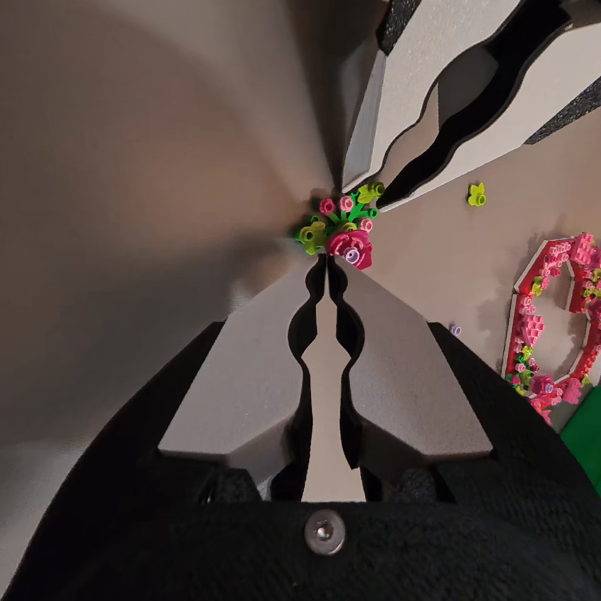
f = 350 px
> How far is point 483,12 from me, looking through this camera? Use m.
0.09
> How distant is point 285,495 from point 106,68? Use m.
0.21
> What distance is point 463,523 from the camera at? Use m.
0.05
